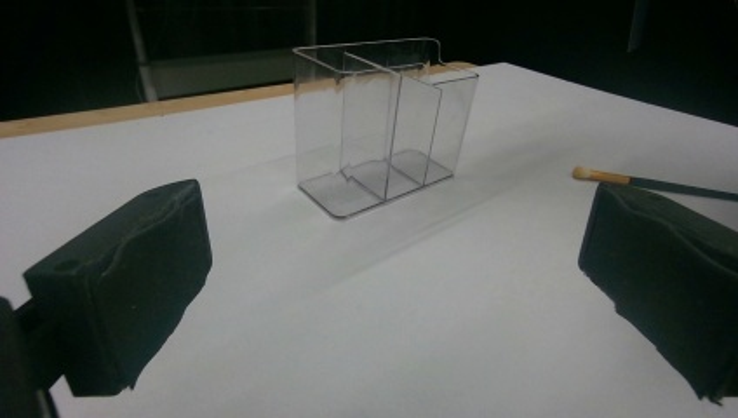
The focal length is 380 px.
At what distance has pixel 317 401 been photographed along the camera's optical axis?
160 millimetres

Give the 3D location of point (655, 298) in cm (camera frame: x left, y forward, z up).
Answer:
(-5.0, 6.6, -1.6)

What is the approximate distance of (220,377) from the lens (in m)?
0.166

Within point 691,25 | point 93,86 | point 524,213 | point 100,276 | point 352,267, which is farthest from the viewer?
point 93,86

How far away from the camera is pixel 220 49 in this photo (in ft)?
5.406

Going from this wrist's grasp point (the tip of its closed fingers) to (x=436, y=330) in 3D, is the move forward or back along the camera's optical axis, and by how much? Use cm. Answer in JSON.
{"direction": "forward", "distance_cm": 8.8}

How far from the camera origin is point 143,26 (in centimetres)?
146.1

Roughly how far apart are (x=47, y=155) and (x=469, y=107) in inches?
13.92

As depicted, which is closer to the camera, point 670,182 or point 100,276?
point 100,276

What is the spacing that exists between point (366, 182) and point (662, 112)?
55.0 centimetres

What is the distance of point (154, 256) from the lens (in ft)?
0.219

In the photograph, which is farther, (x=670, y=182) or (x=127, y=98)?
(x=127, y=98)

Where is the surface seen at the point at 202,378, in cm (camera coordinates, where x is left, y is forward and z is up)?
(7.3, 16.4, -7.4)

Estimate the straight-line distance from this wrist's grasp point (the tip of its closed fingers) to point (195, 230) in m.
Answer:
0.051

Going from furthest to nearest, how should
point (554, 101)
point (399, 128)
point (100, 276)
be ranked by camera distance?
point (554, 101), point (399, 128), point (100, 276)

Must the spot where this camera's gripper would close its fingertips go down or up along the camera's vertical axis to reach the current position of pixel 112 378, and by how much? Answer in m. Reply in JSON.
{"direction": "down", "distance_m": 0.031}

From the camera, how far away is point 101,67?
4.704ft

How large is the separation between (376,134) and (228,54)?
1.690 metres

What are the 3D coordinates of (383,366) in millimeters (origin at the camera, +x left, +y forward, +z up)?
(-7, 176, -73)

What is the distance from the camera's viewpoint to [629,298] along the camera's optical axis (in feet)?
0.234

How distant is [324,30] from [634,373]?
5.854 feet

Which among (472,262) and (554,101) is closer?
(472,262)

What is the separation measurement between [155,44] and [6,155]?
4.786 feet

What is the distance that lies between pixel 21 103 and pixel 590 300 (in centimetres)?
181.3

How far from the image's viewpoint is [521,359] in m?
0.184

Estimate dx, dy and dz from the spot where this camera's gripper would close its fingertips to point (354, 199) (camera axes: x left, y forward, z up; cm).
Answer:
(1.5, 15.9, 0.2)

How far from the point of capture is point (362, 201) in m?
0.270
